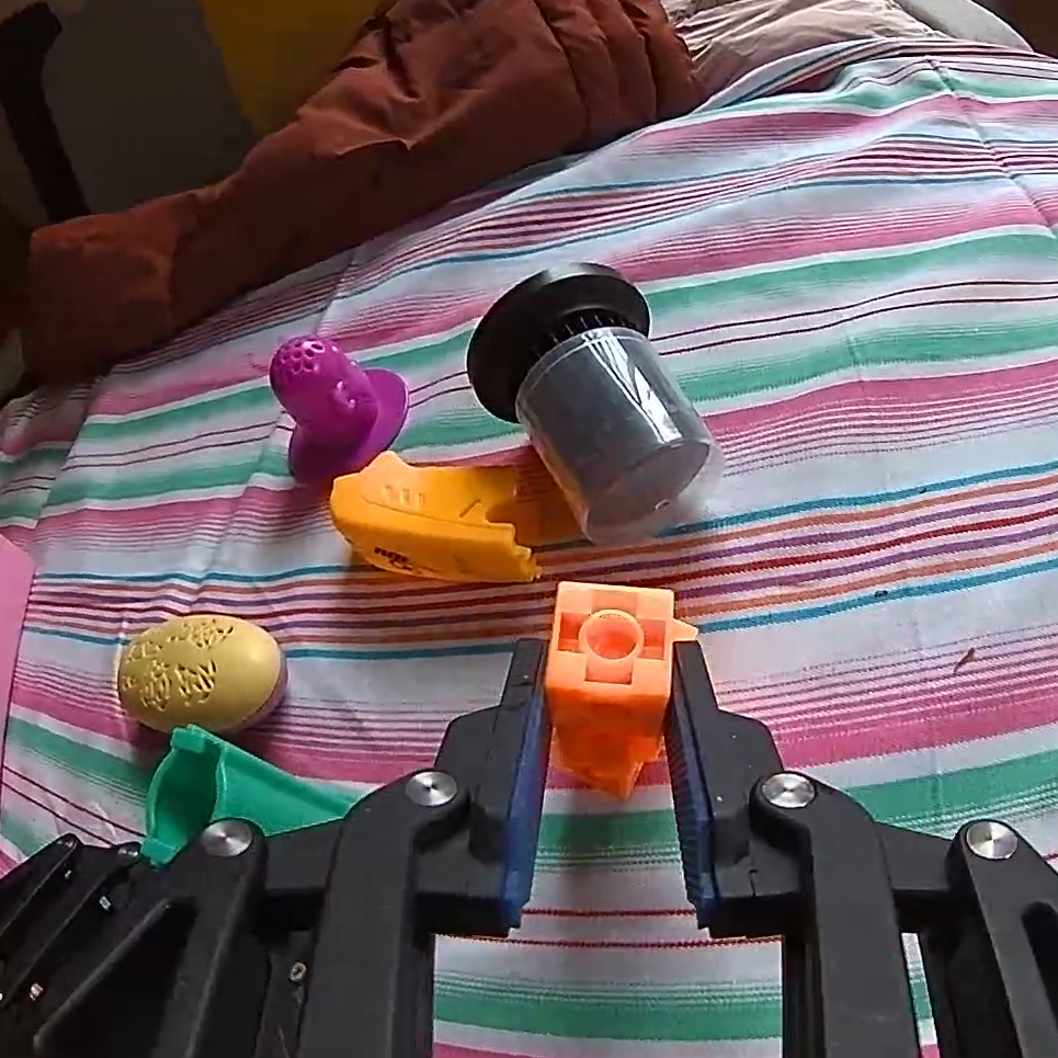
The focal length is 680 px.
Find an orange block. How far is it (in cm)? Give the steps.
Location: (611, 643)
Edge pixels: (546, 681), (668, 697)
Span in the image = √((668 - 546)² + (697 - 681)²) = 123 px
Actual span ≈ 1.9 cm
Distance = focal length · actual span / span in the image = 680 · 1.9 / 123 = 10.5 cm
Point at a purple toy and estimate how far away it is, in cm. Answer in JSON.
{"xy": [349, 410], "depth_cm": 23.3}
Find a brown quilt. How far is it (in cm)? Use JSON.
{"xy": [526, 44], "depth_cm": 30.8}
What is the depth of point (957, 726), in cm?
13.2
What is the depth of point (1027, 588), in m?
0.144
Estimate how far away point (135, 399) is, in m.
0.323
